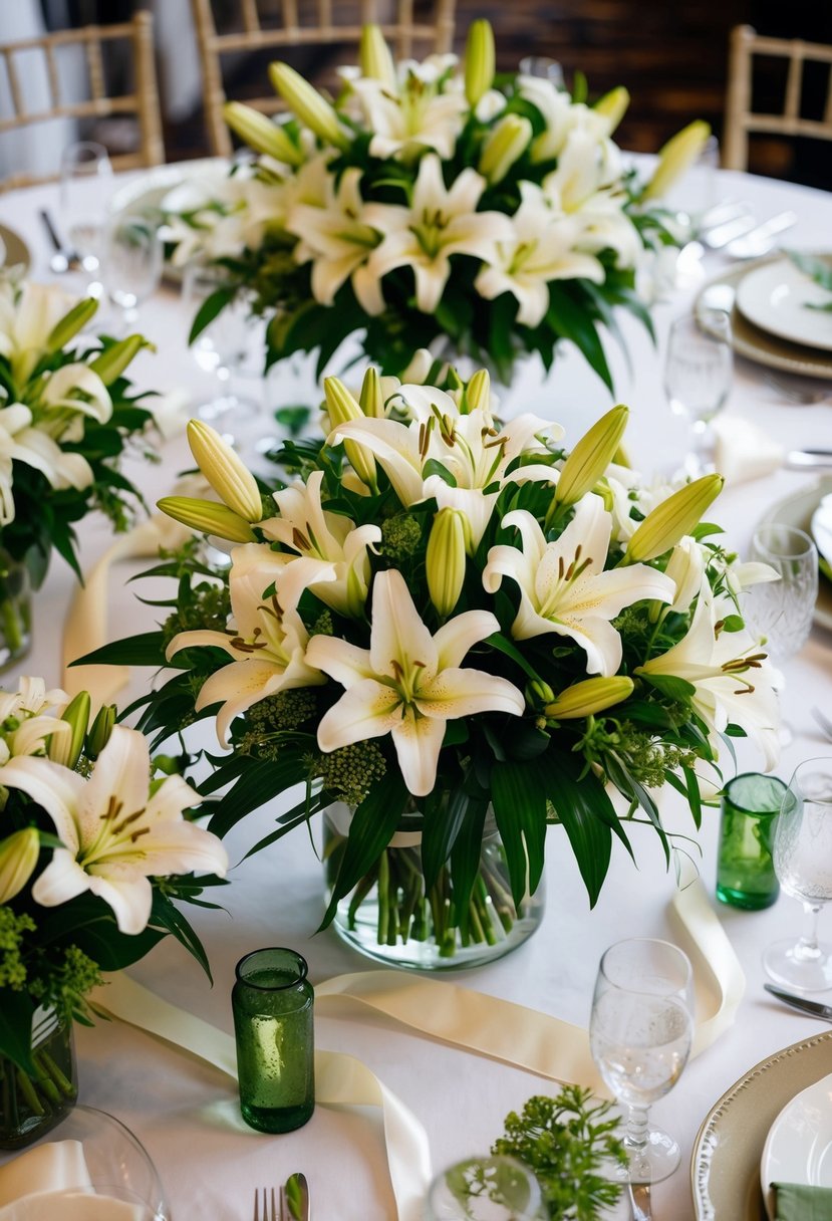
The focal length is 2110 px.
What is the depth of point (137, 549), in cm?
206.8
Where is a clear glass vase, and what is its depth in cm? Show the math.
Pixel: (431, 912)
Edges: (326, 876), (533, 929)
Size in the image = √((533 - 326)² + (929 - 876)²) = 214 px
Real size ≈ 15.7 cm
Depth = focal length · real size / size in the image = 2110 · 15.7 / 214 = 154.8 cm
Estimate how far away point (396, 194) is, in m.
2.07
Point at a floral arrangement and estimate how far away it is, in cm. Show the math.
Pixel: (458, 643)
Edges: (96, 652), (775, 682)
Size in the image = √((775 - 96)² + (682 - 652)²) = 680 px
Real size ≈ 46.0 cm
Depth = focal length · real size / size in the image = 2110 · 46.0 / 680 = 142.7 cm
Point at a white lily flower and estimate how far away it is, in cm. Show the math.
Pixel: (407, 682)
Edges: (324, 716), (505, 679)
Size in the image = √((505 - 324)² + (716 - 679)²) = 185 px
Real size ≈ 12.0 cm
Depth = focal length · real size / size in the image = 2110 · 12.0 / 185 = 136.9 cm
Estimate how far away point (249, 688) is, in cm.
142.0
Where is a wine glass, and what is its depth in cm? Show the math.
Pixel: (643, 1043)
Edges: (640, 938), (645, 1182)
Size in the image = √((645 - 640)² + (1182 - 938)²) = 244 px
Real size ≈ 15.9 cm
Depth = focal length · real size / size in the image = 2110 · 15.9 / 244 = 137.5 cm
